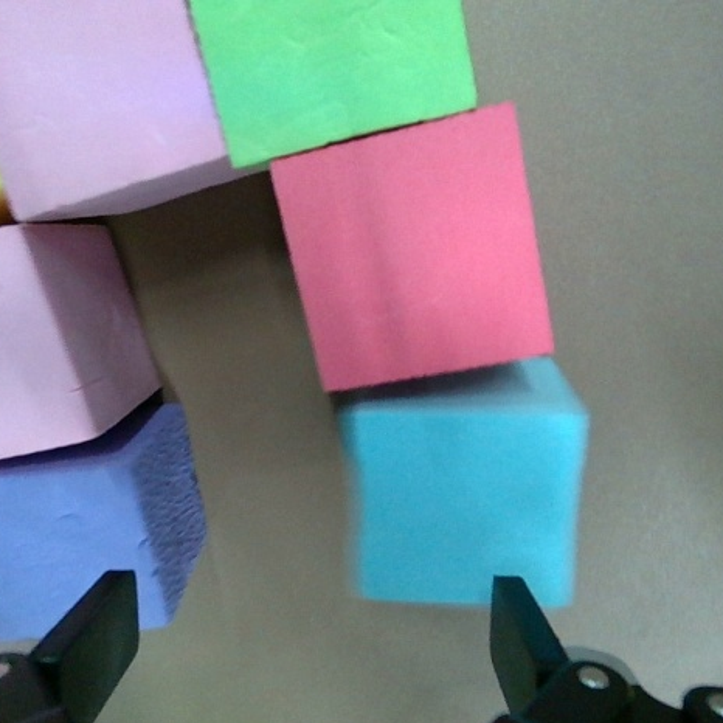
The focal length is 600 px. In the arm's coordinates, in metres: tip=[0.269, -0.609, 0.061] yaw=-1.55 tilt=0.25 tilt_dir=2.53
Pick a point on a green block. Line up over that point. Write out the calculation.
Green block: pixel (309, 73)
Where the gripper would land: (354, 489)
Gap right in the picture ≈ 0.002 m
Gap up in the picture ≈ 0.134 m
Picture right, in the arm's axes = (cos(yaw), sin(yaw)) = (cos(-1.55), sin(-1.55)) = (0.021, -1.000)
Picture up, in the arm's axes = (-sin(yaw), cos(yaw)) = (1.000, 0.021)
Move = gap right × picture right + gap up × picture up = 0.002 × (0.021, -1.000) + 0.134 × (1.000, 0.021) = (0.134, 0.001) m
New position = tip + move = (0.269, -0.609) + (0.134, 0.001) = (0.403, -0.608) m
Distance to move = √(0.134² + 0.001²) = 0.134 m
Lined up before moving (within 0.02 m)? 0.134 ≥ 0.02, so no
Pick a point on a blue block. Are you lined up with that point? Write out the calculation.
Blue block: pixel (467, 458)
Where the gripper would land: (354, 489)
Gap right in the picture ≈ 0.040 m
Gap up in the picture ≈ 0.041 m
Picture right, in the arm's axes = (cos(yaw), sin(yaw)) = (cos(-1.55), sin(-1.55)) = (0.021, -1.000)
Picture up, in the arm's axes = (-sin(yaw), cos(yaw)) = (1.000, 0.021)
Move = gap right × picture right + gap up × picture up = 0.040 × (0.021, -1.000) + 0.041 × (1.000, 0.021) = (0.042, -0.039) m
New position = tip + move = (0.269, -0.609) + (0.042, -0.039) = (0.311, -0.648) m
Distance to move = √(0.042² + (-0.039)²) = 0.057 m
Lined up (within 0.02 m)? 0.057 ≥ 0.02, so no
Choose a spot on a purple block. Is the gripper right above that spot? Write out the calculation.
Purple block: pixel (89, 89)
Where the gripper would land: (354, 489)
Gap right in the picture ≈ -0.053 m
Gap up in the picture ≈ 0.133 m
Picture right, in the arm's axes = (cos(yaw), sin(yaw)) = (cos(-1.55), sin(-1.55)) = (0.021, -1.000)
Picture up, in the arm's axes = (-sin(yaw), cos(yaw)) = (1.000, 0.021)
Move = gap right × picture right + gap up × picture up = -0.053 × (0.021, -1.000) + 0.133 × (1.000, 0.021) = (0.132, 0.056) m
New position = tip + move = (0.269, -0.609) + (0.132, 0.056) = (0.401, -0.553) m
Distance to move = √(0.132² + 0.056²) = 0.143 m
Lined up (within 0.02 m)? 0.143 ≥ 0.02, so no
